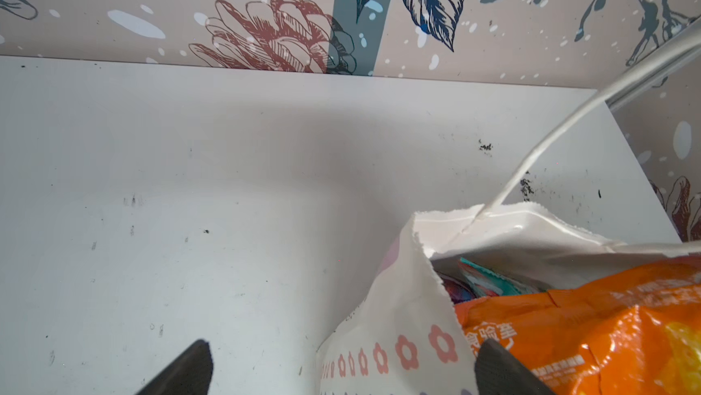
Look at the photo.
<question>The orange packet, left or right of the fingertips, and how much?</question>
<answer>Roughly 12.7 centimetres to the right for the orange packet.</answer>
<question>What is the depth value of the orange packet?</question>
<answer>Somewhere near 12.1 centimetres.</answer>
